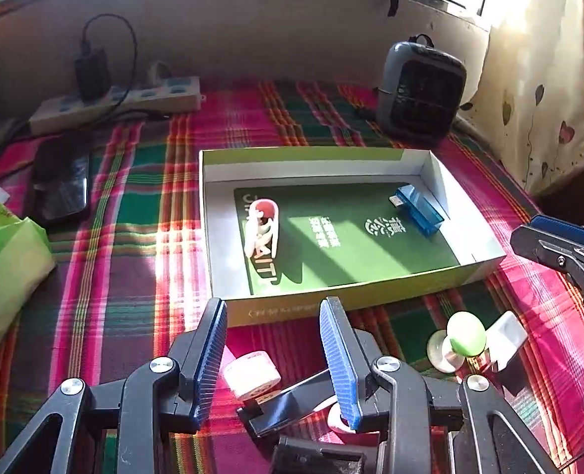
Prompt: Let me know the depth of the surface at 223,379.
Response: 0.161m

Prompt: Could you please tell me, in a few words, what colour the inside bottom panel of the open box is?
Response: Mostly dark green.

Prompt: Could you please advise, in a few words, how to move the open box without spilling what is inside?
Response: Keep it level and move slowly.

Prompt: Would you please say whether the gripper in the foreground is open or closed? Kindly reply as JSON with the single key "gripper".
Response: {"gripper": "open"}

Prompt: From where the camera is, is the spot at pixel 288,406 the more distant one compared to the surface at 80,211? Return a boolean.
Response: false

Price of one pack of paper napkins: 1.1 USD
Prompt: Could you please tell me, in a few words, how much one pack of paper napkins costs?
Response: 1.1 USD

